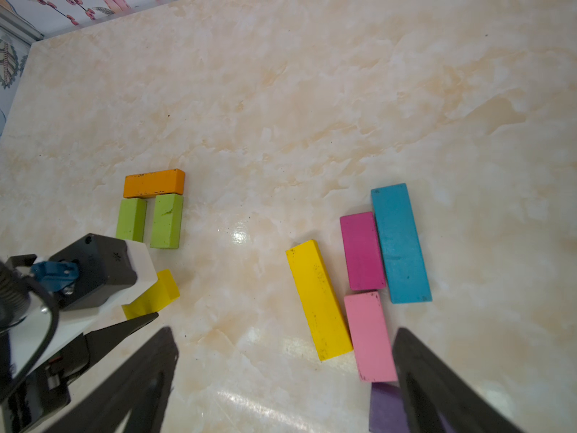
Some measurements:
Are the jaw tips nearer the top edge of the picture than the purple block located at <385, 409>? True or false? True.
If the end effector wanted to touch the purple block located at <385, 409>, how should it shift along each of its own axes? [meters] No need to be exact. The hand-frame displacement from the fingertips to the purple block located at <385, 409> is 0.07 m to the right, 0.12 m down and 0.04 m forward.
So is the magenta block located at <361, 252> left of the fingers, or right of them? Looks like right.
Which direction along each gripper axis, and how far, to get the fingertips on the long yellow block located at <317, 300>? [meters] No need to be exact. The gripper should go 0.02 m to the right, 0.07 m down and 0.10 m forward.
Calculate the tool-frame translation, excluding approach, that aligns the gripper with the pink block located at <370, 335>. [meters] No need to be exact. The sideways and vertical offset from the gripper's axis to the pink block located at <370, 335> is 0.07 m to the right and 0.08 m down.
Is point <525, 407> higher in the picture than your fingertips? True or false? False.
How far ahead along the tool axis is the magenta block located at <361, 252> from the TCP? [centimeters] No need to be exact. Roughly 11 cm ahead of the tips.
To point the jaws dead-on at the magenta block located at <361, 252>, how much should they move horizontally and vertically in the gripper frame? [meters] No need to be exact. Aligning the claw with the magenta block located at <361, 252> in the gripper frame takes 0.06 m to the right and 0.04 m down.
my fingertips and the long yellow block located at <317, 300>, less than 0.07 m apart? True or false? False.
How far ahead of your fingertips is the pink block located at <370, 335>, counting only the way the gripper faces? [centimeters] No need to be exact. Looks like 7 cm.
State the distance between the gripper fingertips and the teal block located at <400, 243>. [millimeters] roughly 144 mm
